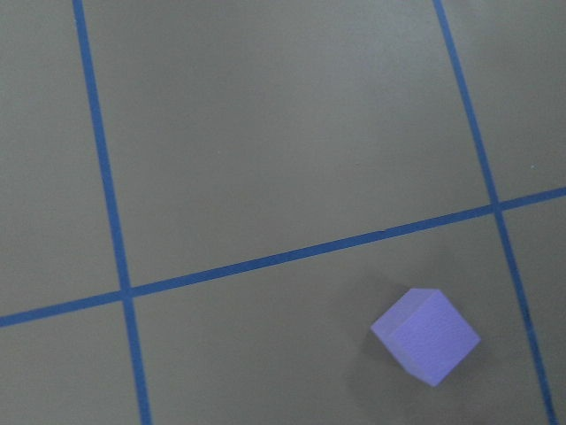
Q: For this image, determine the depth of point 284,376.
(A) 23.2 centimetres
(B) 40.6 centimetres
(C) 13.3 centimetres
A: B
Q: For this image, determine the depth of point 505,192.
(A) 20.6 centimetres
(B) 70.8 centimetres
(C) 46.9 centimetres
(D) 31.1 centimetres
A: C
Q: For this image, determine the depth of point 215,57.
(A) 43.6 centimetres
(B) 20.5 centimetres
A: A
Q: For this image, determine the depth of point 424,123.
(A) 46.4 centimetres
(B) 70.4 centimetres
A: A
Q: For this image, determine the depth of point 278,321.
(A) 28.0 centimetres
(B) 41.1 centimetres
A: B
Q: For this image, determine the depth of point 379,317.
(A) 82.5 centimetres
(B) 42.9 centimetres
A: B
Q: Guess how far point 369,334 is from the lens.
(A) 23.7 centimetres
(B) 42.4 centimetres
A: B
Q: Using depth, how far is point 379,317 from point 505,192?
(A) 14.7 centimetres
(B) 20.7 centimetres
A: B
